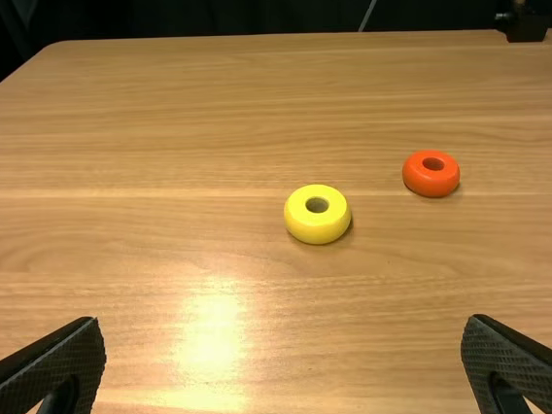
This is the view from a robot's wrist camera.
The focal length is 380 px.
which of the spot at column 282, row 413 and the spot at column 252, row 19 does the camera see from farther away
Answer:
The spot at column 252, row 19
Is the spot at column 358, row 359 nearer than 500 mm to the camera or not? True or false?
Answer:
True
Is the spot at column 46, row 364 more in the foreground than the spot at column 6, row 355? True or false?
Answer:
True
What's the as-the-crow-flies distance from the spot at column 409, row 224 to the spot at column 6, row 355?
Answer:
275 mm
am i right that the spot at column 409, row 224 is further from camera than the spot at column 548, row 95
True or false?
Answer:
False
